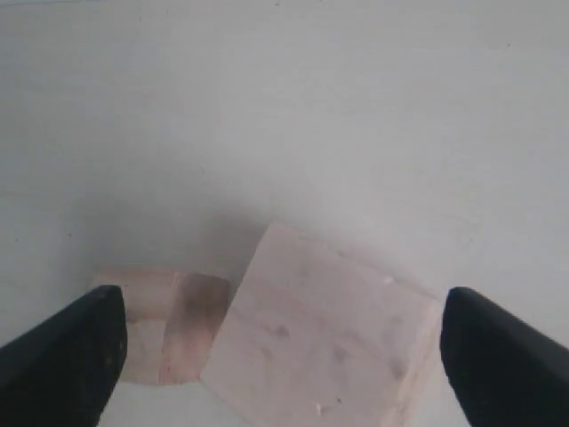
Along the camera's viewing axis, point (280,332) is 7.4 inches out.
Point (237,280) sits 11.6 inches from the camera.
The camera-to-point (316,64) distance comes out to 12.4 inches.
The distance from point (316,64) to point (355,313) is 7.8 inches.
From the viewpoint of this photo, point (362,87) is 11.6 inches away.
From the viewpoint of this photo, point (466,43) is 10.7 inches away.
